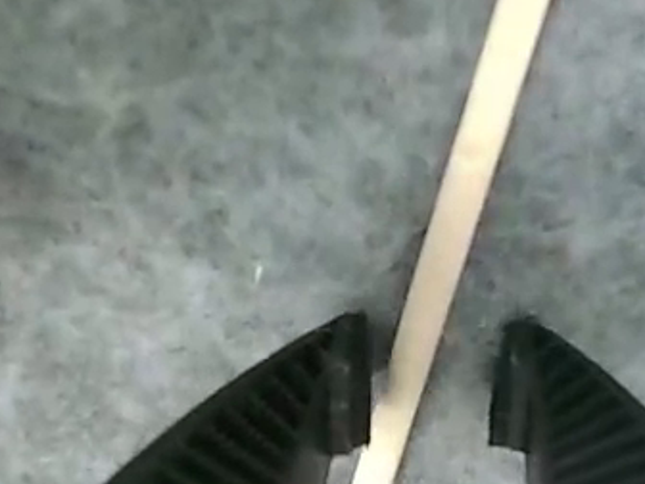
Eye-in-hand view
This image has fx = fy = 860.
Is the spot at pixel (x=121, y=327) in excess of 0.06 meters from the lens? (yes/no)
yes
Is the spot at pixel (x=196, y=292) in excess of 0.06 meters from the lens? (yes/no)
yes
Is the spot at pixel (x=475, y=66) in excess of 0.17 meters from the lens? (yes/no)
no
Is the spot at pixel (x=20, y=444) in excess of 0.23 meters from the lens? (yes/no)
no
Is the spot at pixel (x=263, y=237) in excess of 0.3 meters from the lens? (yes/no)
no
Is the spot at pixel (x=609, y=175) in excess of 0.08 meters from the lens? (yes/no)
yes
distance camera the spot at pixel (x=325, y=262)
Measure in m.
about 0.141 meters
